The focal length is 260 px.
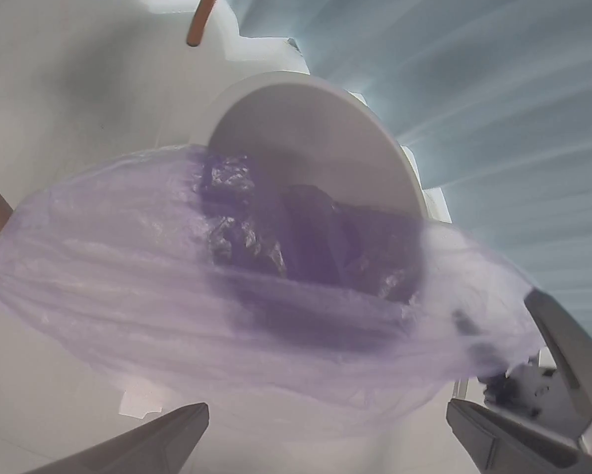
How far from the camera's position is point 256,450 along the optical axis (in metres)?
0.332

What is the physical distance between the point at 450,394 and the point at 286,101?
87.0 cm

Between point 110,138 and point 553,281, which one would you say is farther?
point 553,281

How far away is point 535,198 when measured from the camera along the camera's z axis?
56.4 centimetres

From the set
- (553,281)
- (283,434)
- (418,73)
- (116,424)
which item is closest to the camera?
(116,424)

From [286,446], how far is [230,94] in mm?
493

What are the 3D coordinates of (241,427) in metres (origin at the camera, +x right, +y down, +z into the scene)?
(-0.093, 0.292, 0.335)

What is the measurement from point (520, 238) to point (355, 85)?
74.0 centimetres

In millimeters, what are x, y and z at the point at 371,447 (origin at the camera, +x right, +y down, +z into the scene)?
(162, 463, 437)

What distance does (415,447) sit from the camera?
1.642 feet

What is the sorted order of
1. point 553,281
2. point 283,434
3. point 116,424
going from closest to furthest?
point 116,424 < point 283,434 < point 553,281

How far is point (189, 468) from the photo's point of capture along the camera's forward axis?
276mm

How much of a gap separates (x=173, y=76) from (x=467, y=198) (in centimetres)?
85.5

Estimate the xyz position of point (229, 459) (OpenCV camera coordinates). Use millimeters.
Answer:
(-114, 339, 307)

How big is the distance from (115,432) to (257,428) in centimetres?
21.7

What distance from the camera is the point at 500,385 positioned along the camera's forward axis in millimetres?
151

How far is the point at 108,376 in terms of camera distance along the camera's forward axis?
0.909 feet

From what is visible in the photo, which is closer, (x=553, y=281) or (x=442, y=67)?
(x=442, y=67)

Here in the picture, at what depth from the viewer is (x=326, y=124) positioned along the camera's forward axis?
9.73 inches

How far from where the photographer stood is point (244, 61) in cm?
49.7

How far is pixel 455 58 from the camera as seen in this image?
17.03 inches

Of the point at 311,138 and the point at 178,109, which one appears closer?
the point at 311,138

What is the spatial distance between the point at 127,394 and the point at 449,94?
79.1 centimetres
